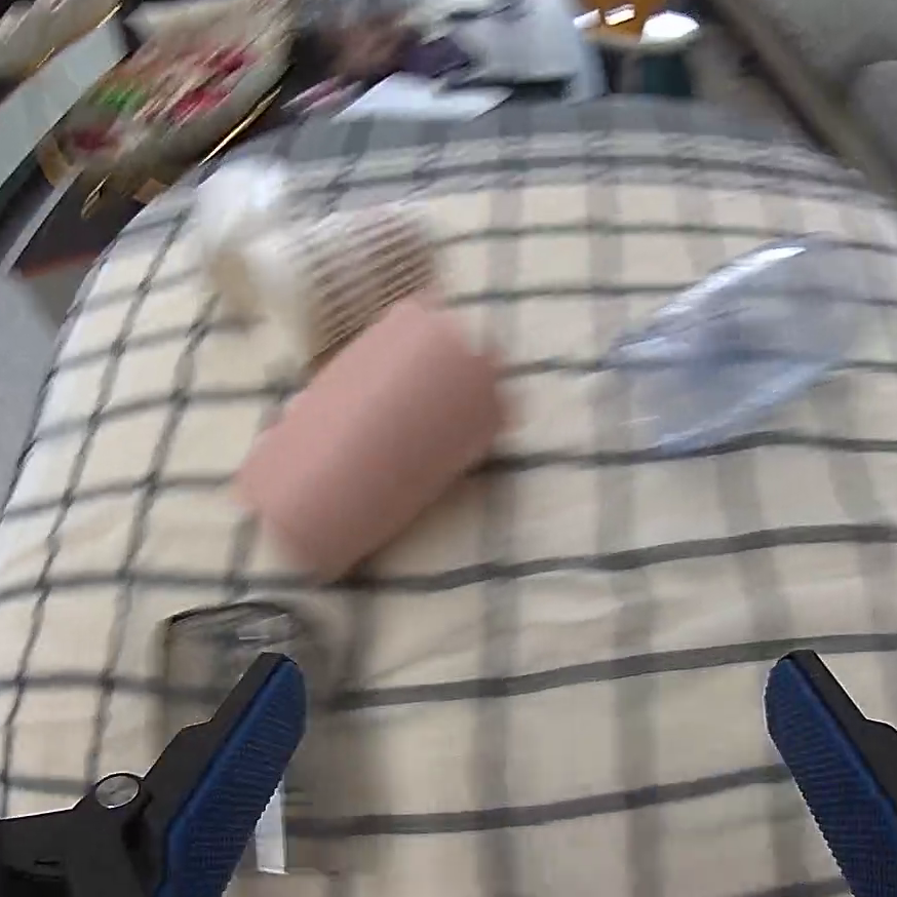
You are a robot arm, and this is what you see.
The pink cup seen at (403, 408) width in mm? Roughly is fine. Just the number.
=> 68
I need the length of the pink cup seen at (403, 408). Give it in mm. Roughly is fine. Just the number.
=> 99
